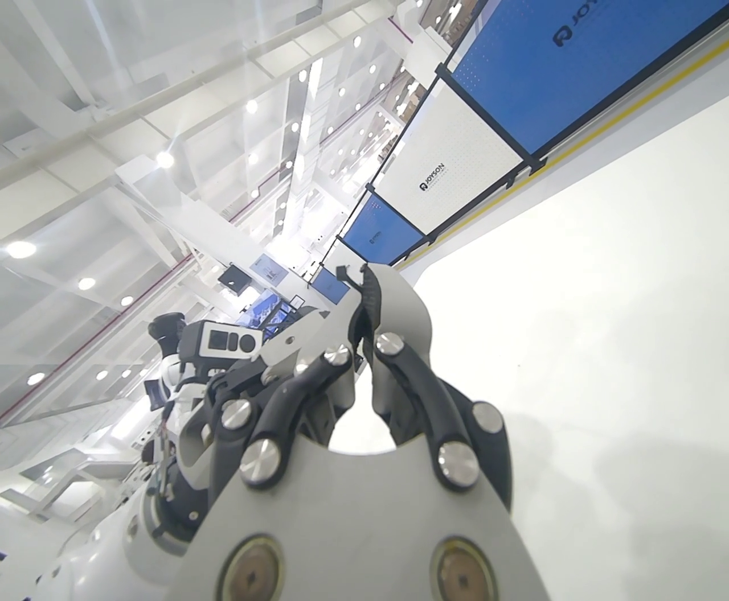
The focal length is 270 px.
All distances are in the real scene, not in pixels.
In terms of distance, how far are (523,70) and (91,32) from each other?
235.31 inches

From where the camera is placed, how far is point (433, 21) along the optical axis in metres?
7.543

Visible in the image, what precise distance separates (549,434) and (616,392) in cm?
5.4

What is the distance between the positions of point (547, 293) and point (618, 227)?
0.093 metres

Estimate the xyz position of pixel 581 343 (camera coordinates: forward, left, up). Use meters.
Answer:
(0.220, -0.182, -0.047)

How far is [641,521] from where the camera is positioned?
13.0 centimetres

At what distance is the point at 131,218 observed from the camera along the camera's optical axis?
5174 mm

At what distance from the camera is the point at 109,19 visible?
371.1cm

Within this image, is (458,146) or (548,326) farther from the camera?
(458,146)

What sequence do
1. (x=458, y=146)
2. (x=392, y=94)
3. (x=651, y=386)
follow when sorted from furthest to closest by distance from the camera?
(x=392, y=94) → (x=458, y=146) → (x=651, y=386)

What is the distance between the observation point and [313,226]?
734.8 centimetres

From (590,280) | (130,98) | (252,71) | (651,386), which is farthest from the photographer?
(252,71)

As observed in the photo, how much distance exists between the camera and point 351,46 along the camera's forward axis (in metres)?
6.791

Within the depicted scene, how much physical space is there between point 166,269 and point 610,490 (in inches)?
334.00

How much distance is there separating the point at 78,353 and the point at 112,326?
0.811m

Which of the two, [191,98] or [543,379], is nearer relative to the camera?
[543,379]

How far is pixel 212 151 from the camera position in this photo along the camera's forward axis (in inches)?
223.82

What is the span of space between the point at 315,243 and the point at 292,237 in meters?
0.664

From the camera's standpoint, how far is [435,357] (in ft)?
1.269

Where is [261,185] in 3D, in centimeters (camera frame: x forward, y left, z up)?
(719.4, 303.0, 291.9)

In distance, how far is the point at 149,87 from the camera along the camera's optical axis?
4633 millimetres

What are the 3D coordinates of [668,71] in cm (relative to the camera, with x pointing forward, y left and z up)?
(140.8, -166.7, 121.1)

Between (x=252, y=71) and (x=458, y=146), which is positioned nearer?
(x=458, y=146)
